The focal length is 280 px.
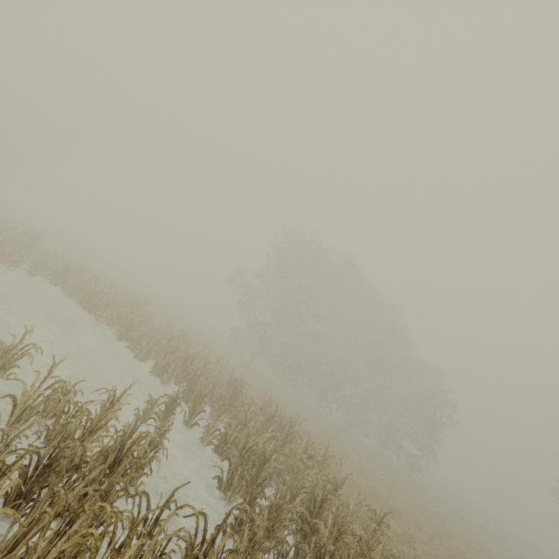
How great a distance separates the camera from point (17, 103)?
34844 millimetres

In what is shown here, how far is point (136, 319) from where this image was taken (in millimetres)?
14984

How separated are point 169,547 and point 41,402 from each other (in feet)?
12.3

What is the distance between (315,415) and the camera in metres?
28.6

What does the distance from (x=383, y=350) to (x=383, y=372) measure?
2164 mm

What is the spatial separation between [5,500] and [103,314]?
1251cm

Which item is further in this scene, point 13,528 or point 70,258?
point 70,258

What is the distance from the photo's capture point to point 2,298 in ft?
38.4

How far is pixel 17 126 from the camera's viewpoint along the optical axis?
33.6m

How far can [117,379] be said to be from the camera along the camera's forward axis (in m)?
11.0

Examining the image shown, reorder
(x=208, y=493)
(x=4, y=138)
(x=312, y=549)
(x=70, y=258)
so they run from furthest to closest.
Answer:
(x=4, y=138)
(x=70, y=258)
(x=208, y=493)
(x=312, y=549)

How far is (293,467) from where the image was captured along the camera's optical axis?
9922 mm

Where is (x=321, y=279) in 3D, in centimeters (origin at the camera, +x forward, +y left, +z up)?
(3222, -488, -5)

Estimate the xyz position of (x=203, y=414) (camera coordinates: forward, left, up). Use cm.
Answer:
(1228, 336, -593)

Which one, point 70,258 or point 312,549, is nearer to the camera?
point 312,549

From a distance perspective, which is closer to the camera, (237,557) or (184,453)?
(237,557)

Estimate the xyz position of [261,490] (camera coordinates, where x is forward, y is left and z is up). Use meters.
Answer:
(7.28, 0.47, -5.50)

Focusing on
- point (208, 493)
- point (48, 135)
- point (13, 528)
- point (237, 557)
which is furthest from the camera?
point (48, 135)

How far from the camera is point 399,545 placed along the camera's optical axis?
394 inches

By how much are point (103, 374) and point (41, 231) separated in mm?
28768

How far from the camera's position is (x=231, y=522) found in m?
6.34

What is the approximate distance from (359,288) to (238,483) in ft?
103
